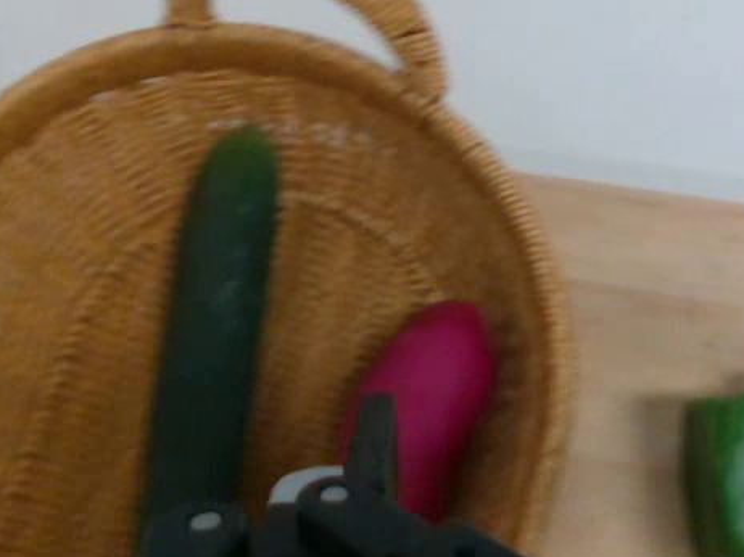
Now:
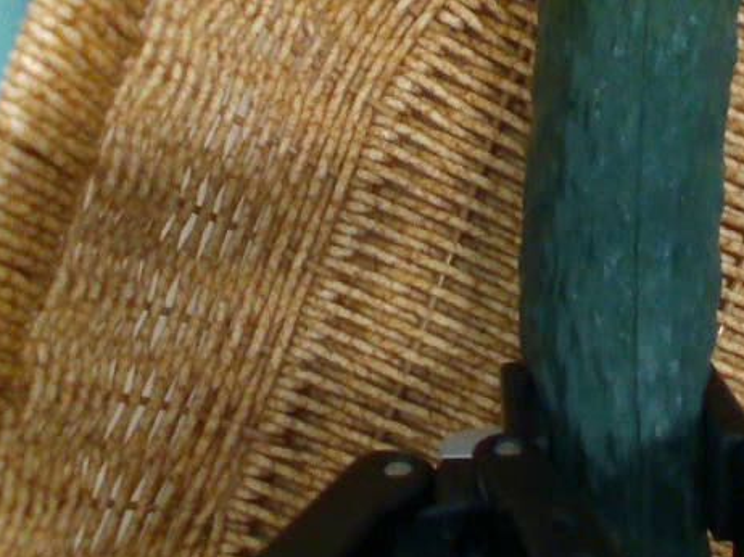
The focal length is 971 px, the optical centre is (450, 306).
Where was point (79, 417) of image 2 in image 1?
out of view
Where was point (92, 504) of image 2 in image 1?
out of view
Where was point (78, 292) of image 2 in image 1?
out of view
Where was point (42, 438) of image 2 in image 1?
out of view
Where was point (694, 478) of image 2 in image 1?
[162, 488]
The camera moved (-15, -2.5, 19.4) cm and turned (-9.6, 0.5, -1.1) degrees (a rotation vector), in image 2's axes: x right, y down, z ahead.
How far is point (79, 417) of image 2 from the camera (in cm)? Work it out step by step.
Match in image 1: out of view, so can't triangulate
Estimated depth ≈ 19.5 cm
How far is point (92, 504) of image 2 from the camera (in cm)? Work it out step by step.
Match in image 1: out of view, so can't triangulate
Estimated depth ≈ 20.5 cm
